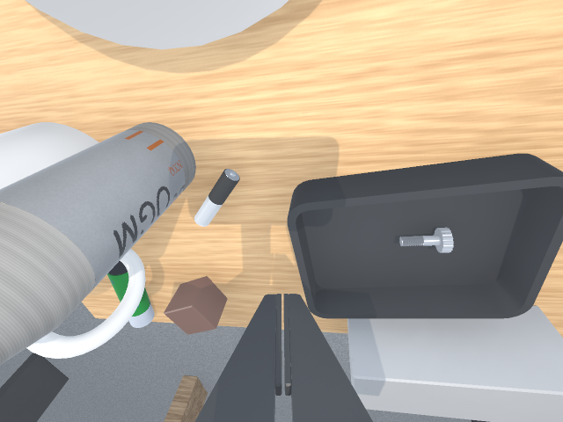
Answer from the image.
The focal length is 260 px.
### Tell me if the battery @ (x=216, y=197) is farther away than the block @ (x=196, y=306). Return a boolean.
False

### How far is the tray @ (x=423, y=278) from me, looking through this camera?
Roughly 7.0 inches

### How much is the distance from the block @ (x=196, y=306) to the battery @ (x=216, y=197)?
Roughly 3.6 inches

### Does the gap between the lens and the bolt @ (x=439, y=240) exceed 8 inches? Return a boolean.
False

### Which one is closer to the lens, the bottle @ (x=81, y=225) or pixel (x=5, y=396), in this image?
The bottle @ (x=81, y=225)

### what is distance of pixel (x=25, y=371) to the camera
Roughly 76.3 inches

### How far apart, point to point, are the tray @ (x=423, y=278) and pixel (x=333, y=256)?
Roughly 2.5 inches

